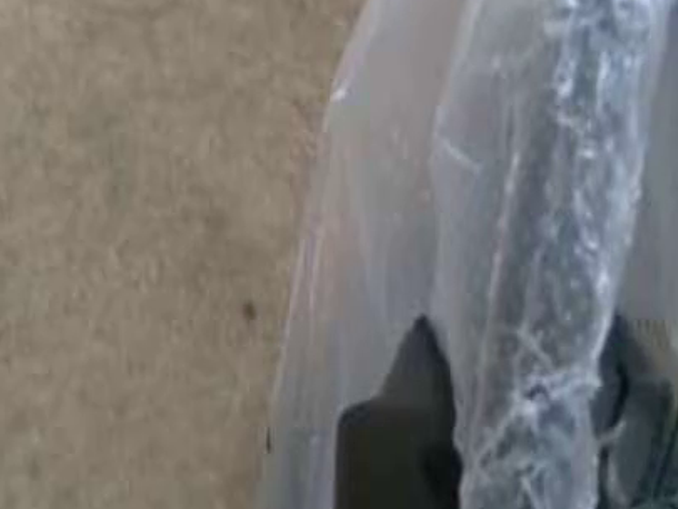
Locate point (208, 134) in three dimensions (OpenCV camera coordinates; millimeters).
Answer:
(-55, -37, 364)

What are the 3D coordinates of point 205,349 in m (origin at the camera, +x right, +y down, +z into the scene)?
(-0.055, 0.030, 0.345)

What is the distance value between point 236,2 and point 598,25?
30.0 centimetres

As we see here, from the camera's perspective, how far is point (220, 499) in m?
0.333

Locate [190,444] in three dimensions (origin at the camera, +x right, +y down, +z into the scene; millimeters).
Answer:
(-60, 59, 335)

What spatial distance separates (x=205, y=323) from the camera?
347 mm

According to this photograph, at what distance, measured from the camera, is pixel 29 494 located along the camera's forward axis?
1.047 feet

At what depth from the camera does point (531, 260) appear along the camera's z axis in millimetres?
94

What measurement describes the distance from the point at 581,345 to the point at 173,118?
291 mm

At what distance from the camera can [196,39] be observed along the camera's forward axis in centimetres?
37.3

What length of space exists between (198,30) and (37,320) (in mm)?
117

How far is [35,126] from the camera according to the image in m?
0.351

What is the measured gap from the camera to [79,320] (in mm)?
337

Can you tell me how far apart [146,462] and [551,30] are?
268 millimetres

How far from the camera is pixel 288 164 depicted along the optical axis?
14.53 inches

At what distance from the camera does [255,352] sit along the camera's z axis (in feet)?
1.142
